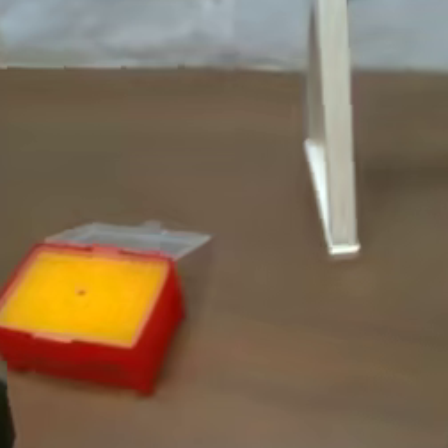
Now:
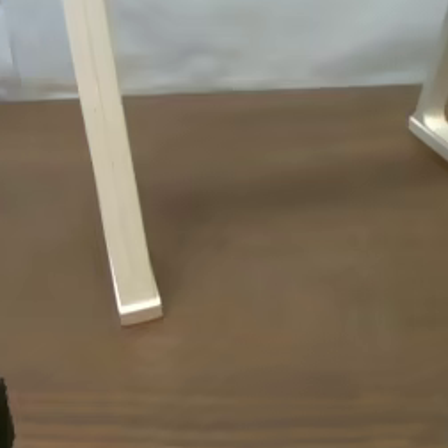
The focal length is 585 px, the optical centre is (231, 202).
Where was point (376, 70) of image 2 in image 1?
out of view
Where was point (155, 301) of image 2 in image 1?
[356, 247]
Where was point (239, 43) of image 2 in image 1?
[424, 32]
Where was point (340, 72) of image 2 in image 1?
out of view
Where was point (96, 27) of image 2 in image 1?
[343, 62]
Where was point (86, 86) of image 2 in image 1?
[330, 101]
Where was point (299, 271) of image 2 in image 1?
out of view
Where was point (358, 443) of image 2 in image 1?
out of view
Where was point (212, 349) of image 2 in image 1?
[396, 286]
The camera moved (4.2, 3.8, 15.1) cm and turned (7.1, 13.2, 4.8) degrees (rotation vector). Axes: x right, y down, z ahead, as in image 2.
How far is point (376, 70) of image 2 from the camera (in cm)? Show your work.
Same point in image 1: out of view, so can't triangulate
Depth by eye ≈ 61.0 cm
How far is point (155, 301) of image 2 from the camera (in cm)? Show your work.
Same point in image 1: (356, 247)
Lens distortion: small
Without the rotation = (356, 247) rotated by (-7.1, -13.2, -4.8) degrees = (227, 314)
Parallax in x = 227 − 155 = 72 px
Pixels from centre = 227 − 231 = -4 px
Depth = (focal length × move right − pixels from centre × move ahead) / parallax = (585 × 4.2 − (-4) × 15.1) / 72 = (2457 − (-60.4)) / 72 = 2517.4 / 72 = 35.0 cm
